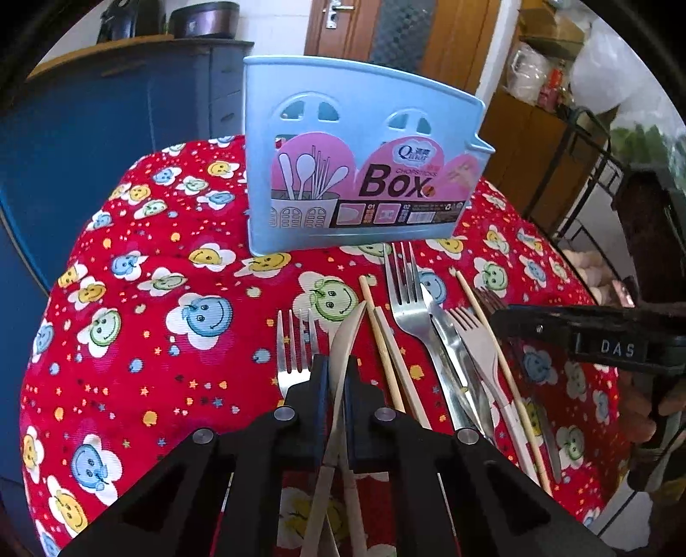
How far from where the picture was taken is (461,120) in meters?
0.133

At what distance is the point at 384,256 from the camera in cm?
17.2

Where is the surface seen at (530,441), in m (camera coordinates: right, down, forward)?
(0.124, 0.095, 0.117)

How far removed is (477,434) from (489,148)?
214 millimetres

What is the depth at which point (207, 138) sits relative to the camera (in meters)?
0.817

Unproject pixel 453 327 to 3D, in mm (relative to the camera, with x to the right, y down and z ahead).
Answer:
(76, 22, 162)

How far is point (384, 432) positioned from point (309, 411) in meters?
0.025

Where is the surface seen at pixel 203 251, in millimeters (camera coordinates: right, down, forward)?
(-106, -33, 188)

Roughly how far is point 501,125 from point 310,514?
132.7cm

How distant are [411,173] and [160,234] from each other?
0.691 feet

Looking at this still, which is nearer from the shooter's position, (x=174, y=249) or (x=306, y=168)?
(x=306, y=168)

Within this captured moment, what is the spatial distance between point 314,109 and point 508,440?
8.68 inches

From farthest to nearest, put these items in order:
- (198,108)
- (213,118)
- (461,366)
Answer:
1. (213,118)
2. (198,108)
3. (461,366)

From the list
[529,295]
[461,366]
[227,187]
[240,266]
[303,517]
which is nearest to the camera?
[303,517]

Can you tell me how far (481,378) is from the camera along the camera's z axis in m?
0.144

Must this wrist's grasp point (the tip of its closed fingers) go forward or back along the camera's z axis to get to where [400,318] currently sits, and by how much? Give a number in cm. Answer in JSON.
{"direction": "forward", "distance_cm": 3.2}

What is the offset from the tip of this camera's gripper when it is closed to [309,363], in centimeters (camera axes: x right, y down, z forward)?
(-1.5, 0.3, 0.7)

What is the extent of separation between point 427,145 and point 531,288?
0.553 feet

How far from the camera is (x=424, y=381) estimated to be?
0.139 meters

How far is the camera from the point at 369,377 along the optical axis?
5.38 inches

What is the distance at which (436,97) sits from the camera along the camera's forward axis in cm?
11.7

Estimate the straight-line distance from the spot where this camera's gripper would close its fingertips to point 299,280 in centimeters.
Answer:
5.6

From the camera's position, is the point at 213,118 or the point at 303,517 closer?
the point at 303,517

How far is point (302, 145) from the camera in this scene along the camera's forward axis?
12.9 centimetres

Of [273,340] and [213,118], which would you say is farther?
[213,118]

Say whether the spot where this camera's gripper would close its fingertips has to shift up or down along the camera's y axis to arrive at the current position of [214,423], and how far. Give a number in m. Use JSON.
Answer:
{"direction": "down", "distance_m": 0.028}

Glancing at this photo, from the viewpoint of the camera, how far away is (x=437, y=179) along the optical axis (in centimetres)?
16.9
